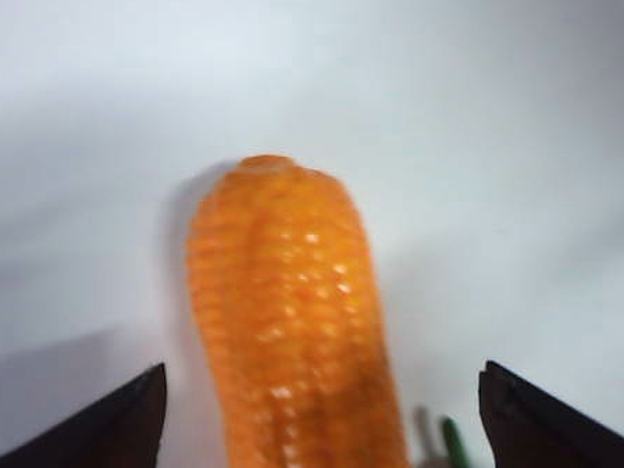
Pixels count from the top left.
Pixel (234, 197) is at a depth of 0.154 metres.
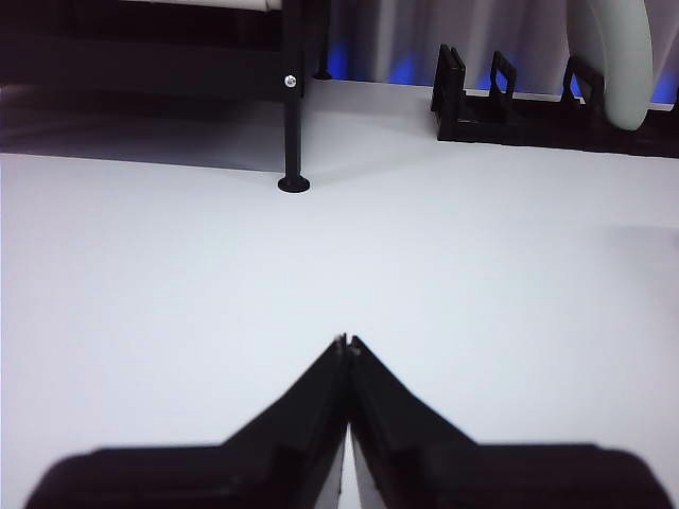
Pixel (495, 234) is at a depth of 0.371 metres.
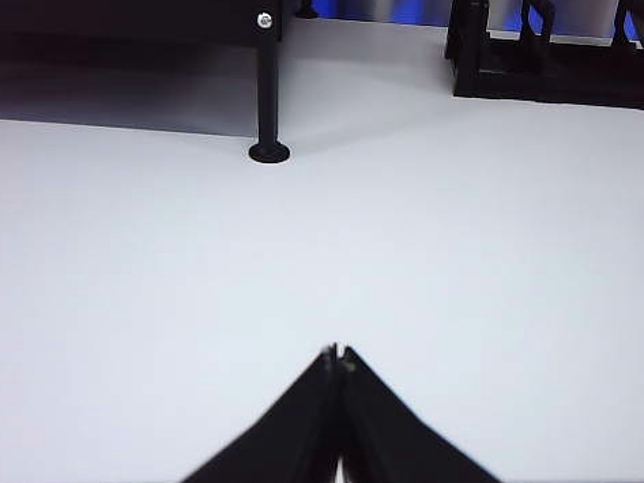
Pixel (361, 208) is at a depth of 0.368 metres.
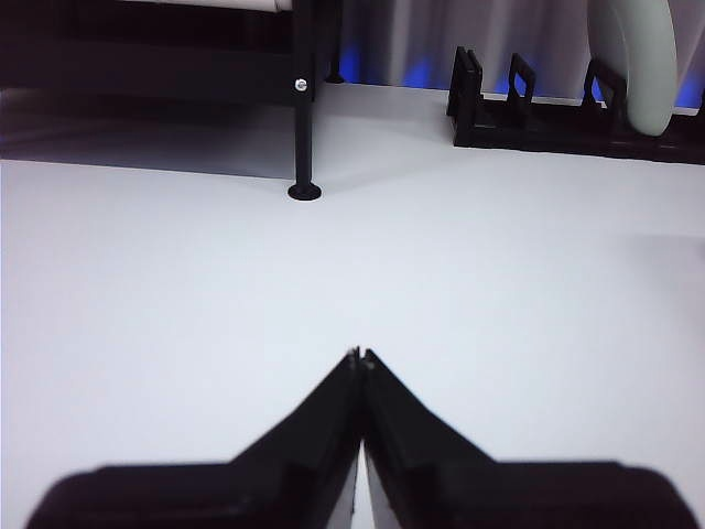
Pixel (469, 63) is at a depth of 0.521 metres.
